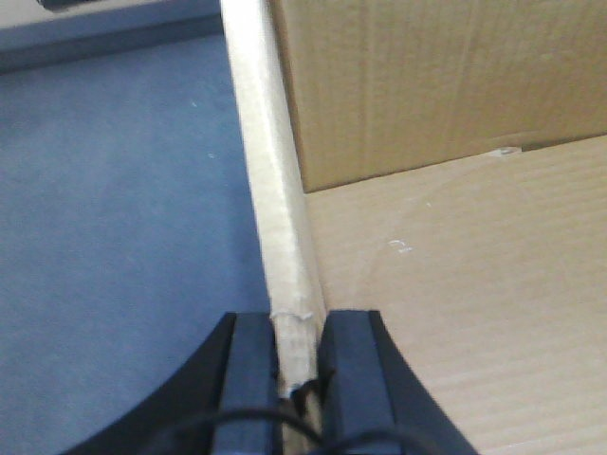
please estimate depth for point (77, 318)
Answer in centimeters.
Roughly 48.5 cm from the viewpoint.

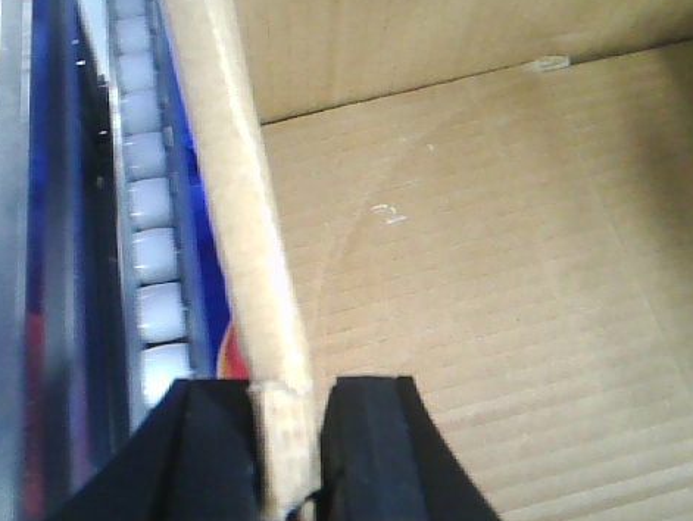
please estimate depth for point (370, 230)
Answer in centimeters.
Roughly 31.1 cm from the viewpoint.

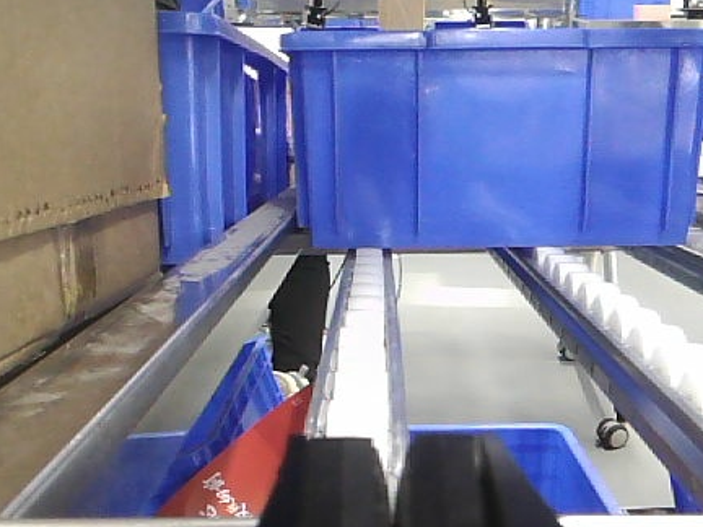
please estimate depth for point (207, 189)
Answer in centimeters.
Roughly 62.5 cm from the viewpoint.

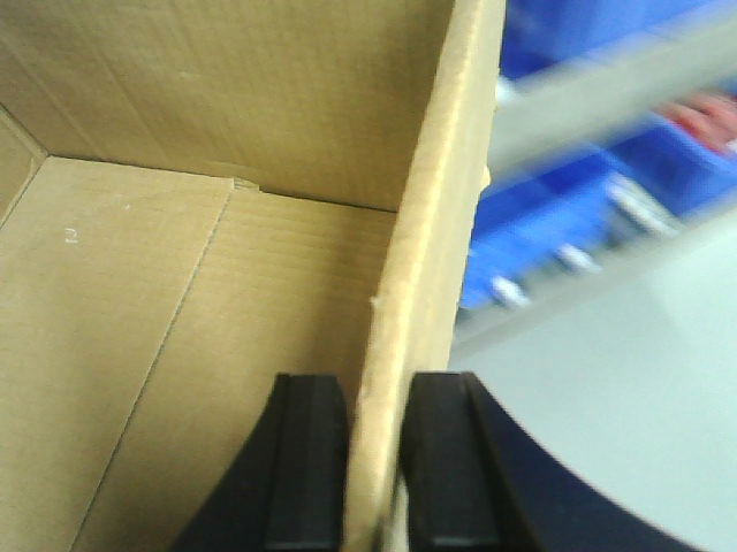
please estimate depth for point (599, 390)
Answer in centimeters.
Roughly 112.6 cm from the viewpoint.

